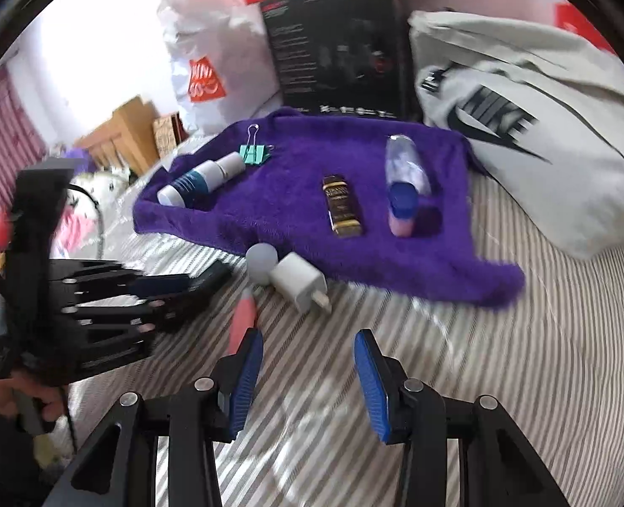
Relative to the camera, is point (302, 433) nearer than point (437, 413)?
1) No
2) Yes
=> 1
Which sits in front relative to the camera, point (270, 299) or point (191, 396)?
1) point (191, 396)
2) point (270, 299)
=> 1
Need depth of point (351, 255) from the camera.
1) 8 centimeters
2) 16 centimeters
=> 2
